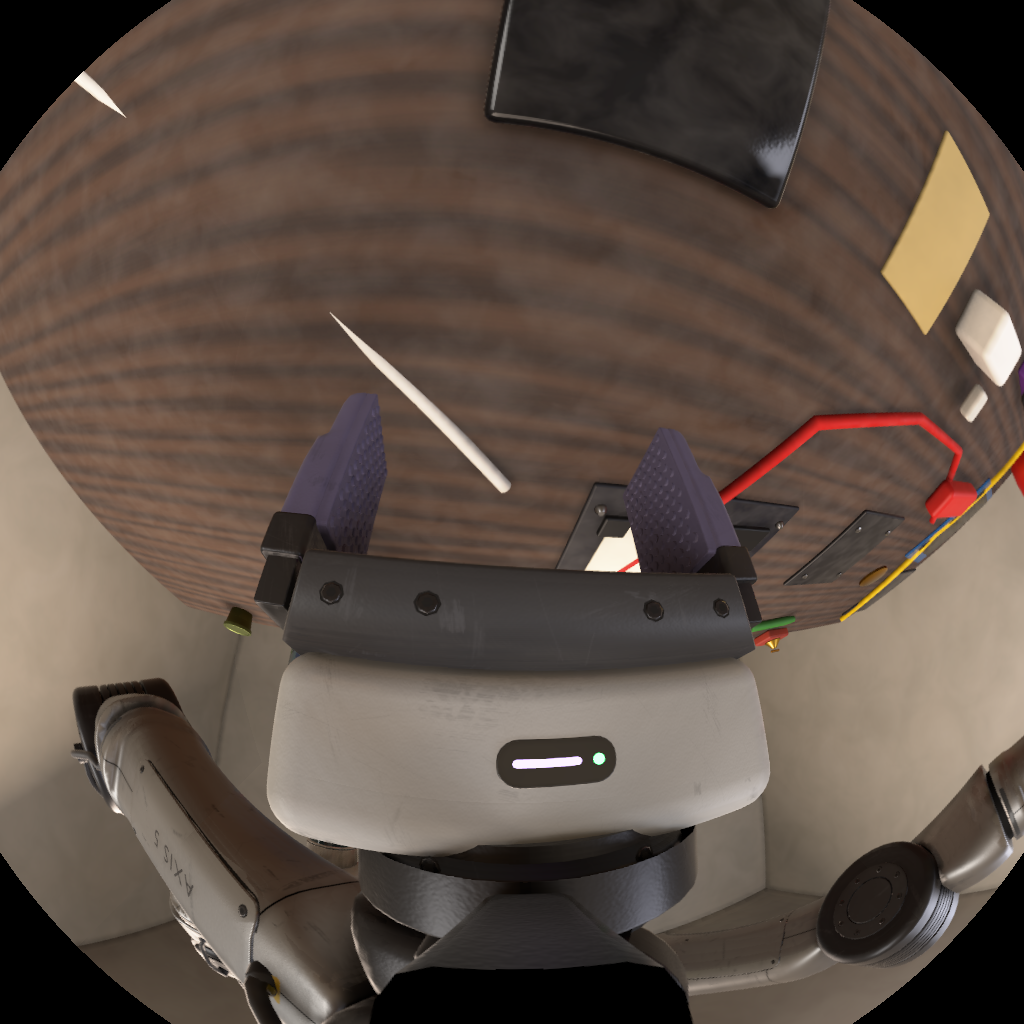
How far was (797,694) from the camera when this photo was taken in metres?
2.03

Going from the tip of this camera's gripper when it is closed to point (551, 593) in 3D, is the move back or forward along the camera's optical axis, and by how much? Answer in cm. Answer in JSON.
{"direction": "back", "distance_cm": 6.2}

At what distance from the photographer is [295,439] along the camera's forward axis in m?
0.36

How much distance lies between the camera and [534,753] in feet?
0.16

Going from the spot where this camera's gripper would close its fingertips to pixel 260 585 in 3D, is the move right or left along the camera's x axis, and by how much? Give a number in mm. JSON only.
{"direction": "left", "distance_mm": 55}

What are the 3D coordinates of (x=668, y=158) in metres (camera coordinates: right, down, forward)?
(0.102, -0.231, 0.148)

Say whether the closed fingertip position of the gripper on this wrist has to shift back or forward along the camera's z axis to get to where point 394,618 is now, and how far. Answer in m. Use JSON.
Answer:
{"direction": "back", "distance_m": 0.070}

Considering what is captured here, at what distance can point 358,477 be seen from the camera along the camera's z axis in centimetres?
9.8

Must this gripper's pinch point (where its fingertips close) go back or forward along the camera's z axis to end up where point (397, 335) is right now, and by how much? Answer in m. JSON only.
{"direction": "forward", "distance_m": 0.145}

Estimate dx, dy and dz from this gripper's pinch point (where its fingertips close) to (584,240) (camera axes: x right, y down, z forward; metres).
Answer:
(0.051, -0.174, 0.085)

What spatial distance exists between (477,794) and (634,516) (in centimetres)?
11.3

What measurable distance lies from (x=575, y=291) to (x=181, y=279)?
1.161 feet

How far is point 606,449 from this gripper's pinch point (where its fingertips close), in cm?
27.5

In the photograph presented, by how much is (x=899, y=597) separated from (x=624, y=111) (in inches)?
106.61

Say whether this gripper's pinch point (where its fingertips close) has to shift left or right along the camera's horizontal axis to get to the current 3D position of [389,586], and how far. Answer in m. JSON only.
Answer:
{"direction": "left", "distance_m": 0.024}

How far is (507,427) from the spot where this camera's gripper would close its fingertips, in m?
0.24

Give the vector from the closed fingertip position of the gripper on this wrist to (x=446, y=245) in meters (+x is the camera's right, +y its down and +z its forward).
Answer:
(-0.049, -0.170, 0.088)

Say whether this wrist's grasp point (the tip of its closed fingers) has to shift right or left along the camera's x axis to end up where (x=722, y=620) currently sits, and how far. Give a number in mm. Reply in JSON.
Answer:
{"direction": "right", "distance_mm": 43}

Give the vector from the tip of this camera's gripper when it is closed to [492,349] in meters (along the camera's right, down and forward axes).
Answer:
(-0.018, -0.114, 0.161)

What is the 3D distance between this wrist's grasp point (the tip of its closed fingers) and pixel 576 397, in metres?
0.23
